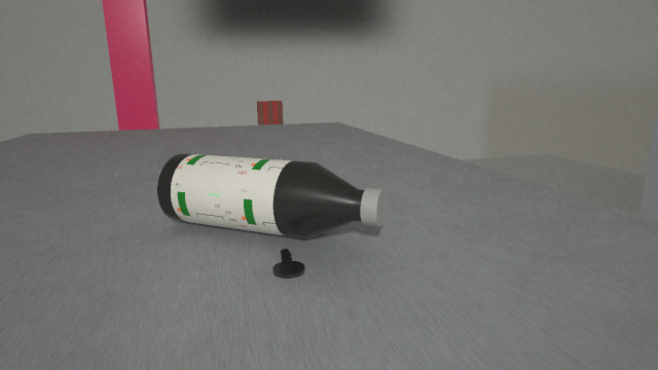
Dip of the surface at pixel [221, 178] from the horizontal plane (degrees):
53
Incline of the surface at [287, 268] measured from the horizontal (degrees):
1
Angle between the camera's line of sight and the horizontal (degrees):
14
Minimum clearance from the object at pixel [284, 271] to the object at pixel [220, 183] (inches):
0.6
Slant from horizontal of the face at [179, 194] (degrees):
85
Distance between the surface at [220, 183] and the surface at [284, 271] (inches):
4.2
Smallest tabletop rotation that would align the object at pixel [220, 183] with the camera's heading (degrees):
68
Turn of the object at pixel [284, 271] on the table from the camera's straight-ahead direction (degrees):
19
